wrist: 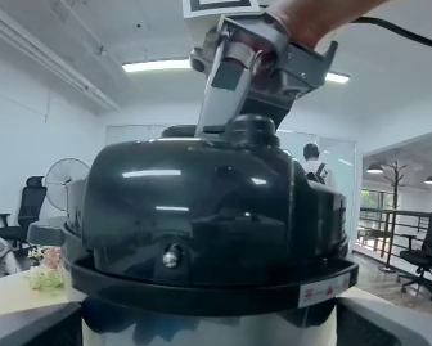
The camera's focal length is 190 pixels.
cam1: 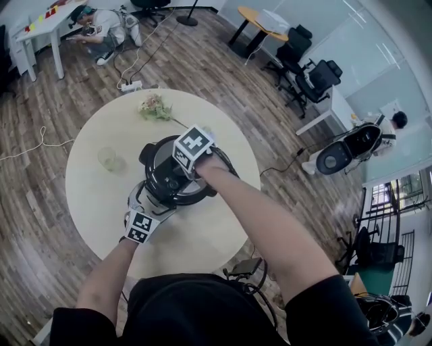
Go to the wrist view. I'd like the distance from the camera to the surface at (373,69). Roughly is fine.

10 feet.

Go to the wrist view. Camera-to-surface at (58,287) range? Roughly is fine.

1 foot.

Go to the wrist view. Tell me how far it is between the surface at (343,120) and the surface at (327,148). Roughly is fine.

3 feet.

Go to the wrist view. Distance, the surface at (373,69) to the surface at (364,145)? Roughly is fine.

5 feet.

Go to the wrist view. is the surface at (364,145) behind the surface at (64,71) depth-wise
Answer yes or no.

Yes.

